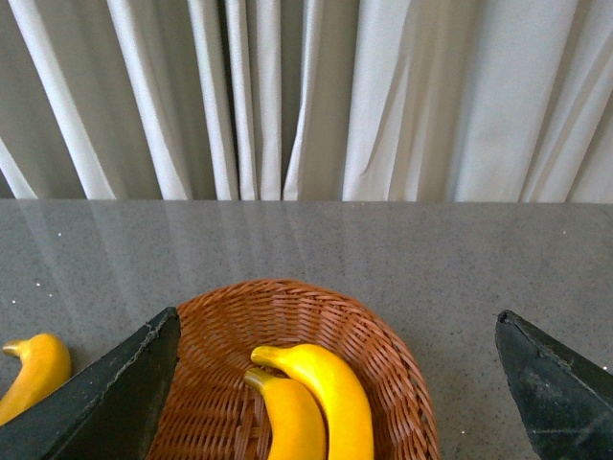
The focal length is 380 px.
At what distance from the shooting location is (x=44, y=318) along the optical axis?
429 mm

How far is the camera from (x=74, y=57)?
0.544 metres

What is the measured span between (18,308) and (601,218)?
81.4cm

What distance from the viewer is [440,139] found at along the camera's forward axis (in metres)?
0.586

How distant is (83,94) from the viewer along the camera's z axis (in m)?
0.570

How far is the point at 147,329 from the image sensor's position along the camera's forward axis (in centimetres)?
8.6

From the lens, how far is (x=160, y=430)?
304 mm

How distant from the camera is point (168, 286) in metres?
0.473

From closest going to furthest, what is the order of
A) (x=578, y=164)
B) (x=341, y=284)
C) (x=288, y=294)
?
1. (x=288, y=294)
2. (x=341, y=284)
3. (x=578, y=164)

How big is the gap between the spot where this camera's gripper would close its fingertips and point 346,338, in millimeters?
254

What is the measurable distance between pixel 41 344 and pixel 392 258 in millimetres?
402

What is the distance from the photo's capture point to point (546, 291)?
447 millimetres

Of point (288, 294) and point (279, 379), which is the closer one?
point (279, 379)

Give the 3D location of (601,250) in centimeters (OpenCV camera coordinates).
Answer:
(40.2, 2.2, 51.3)

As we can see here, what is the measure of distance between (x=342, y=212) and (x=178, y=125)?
0.973 ft

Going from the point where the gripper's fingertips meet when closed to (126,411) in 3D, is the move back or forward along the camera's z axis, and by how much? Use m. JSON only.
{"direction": "back", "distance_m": 0.026}

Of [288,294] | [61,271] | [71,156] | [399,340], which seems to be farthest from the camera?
[71,156]

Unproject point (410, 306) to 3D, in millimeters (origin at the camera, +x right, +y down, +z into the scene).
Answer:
(118, 82, 432)

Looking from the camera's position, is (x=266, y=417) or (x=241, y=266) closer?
(x=266, y=417)

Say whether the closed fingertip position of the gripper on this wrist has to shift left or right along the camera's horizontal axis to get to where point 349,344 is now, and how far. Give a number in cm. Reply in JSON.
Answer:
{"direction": "right", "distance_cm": 3.0}

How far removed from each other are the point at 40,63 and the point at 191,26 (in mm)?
219

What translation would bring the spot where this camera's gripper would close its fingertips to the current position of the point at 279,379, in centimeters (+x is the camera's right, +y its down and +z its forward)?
(-3.0, 9.7, 21.1)

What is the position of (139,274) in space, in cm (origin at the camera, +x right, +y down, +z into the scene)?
(-21.6, 5.2, 49.2)

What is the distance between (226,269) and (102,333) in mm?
157

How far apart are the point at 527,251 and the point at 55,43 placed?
707 mm

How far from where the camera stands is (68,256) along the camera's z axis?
52.7 cm

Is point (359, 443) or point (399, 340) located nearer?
point (359, 443)
